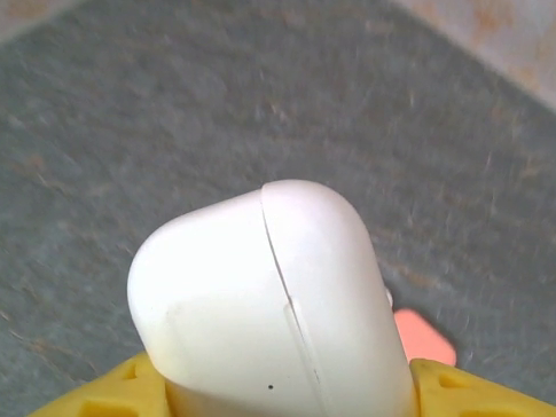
Prompt: What distance is the surface at x=120, y=80 from the camera at? (in cm)
Response: 49.5 centimetres

Prompt: How far off is the shut white case @ x=279, y=321 from whoever took this picture? (in cm)
Response: 7.1 centimetres

Prompt: how far away is the surface at x=400, y=144 from the camera in this shot
(in cm)
Response: 44.1 centimetres

Prompt: What distance separates the surface at x=479, y=391 from the camera? (in cm)
Response: 7.3 centimetres

Prompt: Guess how far the surface at x=510, y=116 is from the lens. (in cm)
Response: 45.3 centimetres

Prompt: Can you tell me which is farther away, the surface at x=436, y=286 or the surface at x=499, y=107?
Response: the surface at x=499, y=107

Prompt: Camera distance of the surface at x=482, y=189? (in cm)
Response: 41.4 centimetres

Prompt: Taking depth into account, what's the distance between the surface at x=499, y=107 and the shut white case @ x=279, y=321? (in cm)
Response: 47.0 centimetres

